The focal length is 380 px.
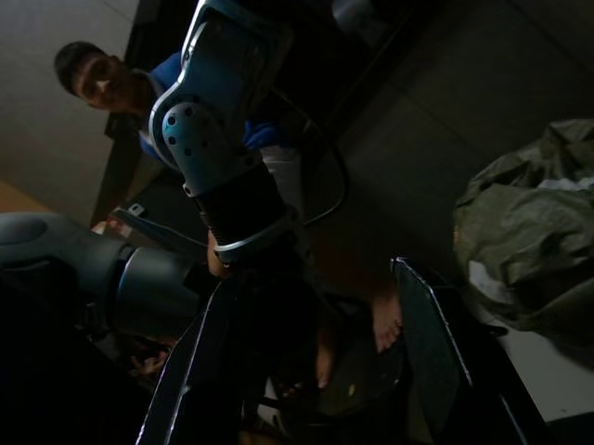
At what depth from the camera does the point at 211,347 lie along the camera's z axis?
0.073 metres

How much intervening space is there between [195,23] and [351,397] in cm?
97.4

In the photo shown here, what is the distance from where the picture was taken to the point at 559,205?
2.269ft

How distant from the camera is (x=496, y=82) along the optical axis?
937mm

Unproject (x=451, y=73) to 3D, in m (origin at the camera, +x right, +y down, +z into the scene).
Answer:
(0.393, -0.356, 0.951)

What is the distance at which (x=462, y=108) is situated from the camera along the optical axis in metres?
0.994

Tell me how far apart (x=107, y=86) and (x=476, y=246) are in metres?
1.104

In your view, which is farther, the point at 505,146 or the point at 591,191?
the point at 505,146

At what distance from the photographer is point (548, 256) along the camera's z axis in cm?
69.6

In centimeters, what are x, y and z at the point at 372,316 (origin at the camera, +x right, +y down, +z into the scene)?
(22.8, 30.9, 112.2)

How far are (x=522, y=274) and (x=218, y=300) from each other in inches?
31.13

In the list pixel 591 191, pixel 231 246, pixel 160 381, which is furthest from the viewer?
pixel 591 191

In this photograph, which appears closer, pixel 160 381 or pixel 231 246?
pixel 160 381

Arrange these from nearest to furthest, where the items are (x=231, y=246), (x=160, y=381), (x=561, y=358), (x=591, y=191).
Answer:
(x=160, y=381)
(x=231, y=246)
(x=591, y=191)
(x=561, y=358)

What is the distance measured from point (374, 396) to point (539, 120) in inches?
31.96

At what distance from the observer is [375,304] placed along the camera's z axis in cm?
104.5

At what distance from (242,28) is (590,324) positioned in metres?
0.844

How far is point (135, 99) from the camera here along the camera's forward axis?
119.1cm

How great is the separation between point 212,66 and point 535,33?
3.045 ft

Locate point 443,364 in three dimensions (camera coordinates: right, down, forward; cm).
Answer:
(2.9, 3.0, 7.4)

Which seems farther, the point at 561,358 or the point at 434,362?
the point at 561,358

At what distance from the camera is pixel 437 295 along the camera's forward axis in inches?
3.40

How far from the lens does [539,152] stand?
2.851 feet
